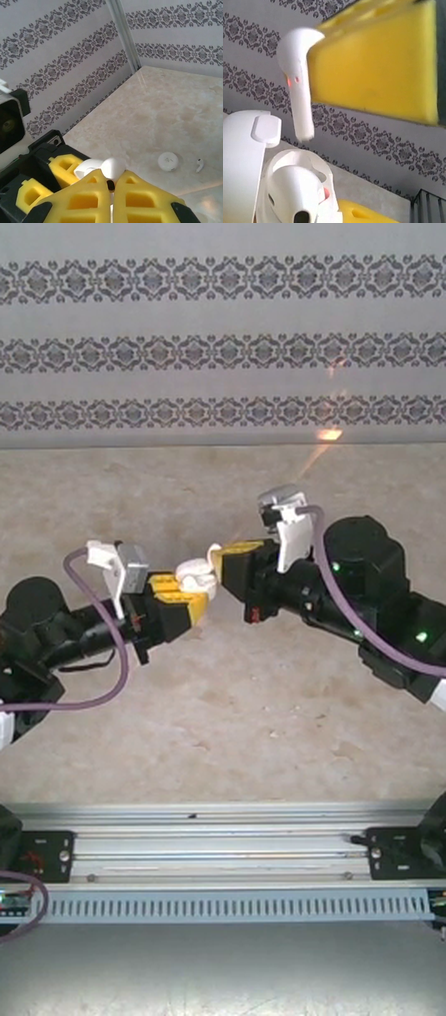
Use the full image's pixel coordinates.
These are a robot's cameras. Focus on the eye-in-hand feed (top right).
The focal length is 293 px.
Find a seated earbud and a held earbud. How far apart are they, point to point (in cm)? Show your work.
Seated earbud: at (296, 202), depth ≈ 6.3 cm
Held earbud: at (294, 72), depth ≈ 8.6 cm
Gap in the image plane ≈ 3.1 cm
Depth gap = 8.6 - 6.3 = 2.3 cm
Straight-line distance = sqrt(gap in the image plane^2 + depth gap^2) = sqrt(3.1^2 + 2.3^2) = 3.9 cm
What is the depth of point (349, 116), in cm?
74.2
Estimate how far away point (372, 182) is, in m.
0.768
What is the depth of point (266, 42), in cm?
76.7
